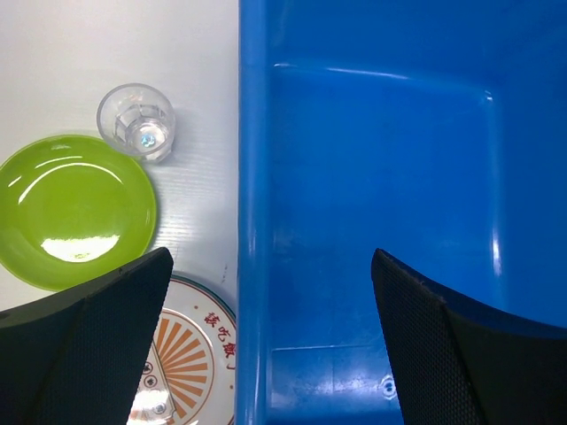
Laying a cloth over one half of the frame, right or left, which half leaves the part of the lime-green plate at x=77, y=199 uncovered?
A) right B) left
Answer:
A
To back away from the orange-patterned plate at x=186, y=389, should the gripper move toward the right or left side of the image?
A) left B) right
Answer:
B
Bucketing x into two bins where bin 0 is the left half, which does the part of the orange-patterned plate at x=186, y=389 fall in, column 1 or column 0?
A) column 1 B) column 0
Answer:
B
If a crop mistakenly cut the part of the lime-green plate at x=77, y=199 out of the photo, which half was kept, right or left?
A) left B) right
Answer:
B
